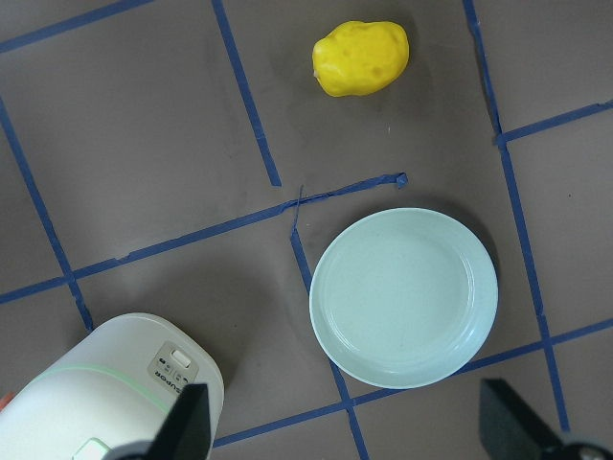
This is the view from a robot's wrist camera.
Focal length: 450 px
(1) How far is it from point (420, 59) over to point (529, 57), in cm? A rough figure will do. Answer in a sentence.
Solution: A string stretched from point (420, 59) to point (529, 57) would measure 11 centimetres.
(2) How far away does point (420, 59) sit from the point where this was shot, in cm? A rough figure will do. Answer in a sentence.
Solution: The camera depth at point (420, 59) is 44 centimetres.
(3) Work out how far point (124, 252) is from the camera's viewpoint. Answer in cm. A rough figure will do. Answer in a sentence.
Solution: The distance from the camera to point (124, 252) is 47 centimetres.
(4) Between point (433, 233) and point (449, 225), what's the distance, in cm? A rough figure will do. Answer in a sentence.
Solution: Going straight from point (433, 233) to point (449, 225) covers 2 centimetres.
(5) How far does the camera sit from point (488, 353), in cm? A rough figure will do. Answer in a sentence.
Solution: Point (488, 353) appears at a camera distance of 49 centimetres.
